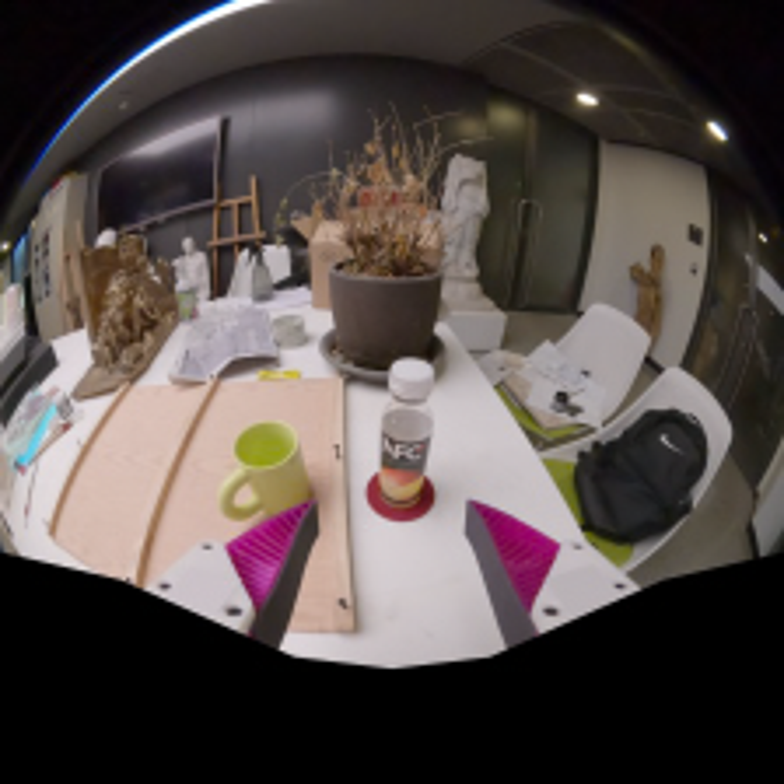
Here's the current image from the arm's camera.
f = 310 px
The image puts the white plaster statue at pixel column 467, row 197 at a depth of one hundred eighty-one centimetres.
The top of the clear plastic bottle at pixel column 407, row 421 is nineteen centimetres above the tabletop.
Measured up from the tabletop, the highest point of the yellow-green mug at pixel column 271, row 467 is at ten centimetres.
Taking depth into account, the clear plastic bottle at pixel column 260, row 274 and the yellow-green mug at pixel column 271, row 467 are eighty-six centimetres apart.
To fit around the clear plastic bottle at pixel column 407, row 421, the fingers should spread five centimetres.
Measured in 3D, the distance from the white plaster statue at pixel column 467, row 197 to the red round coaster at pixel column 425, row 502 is two hundred fourteen centimetres.
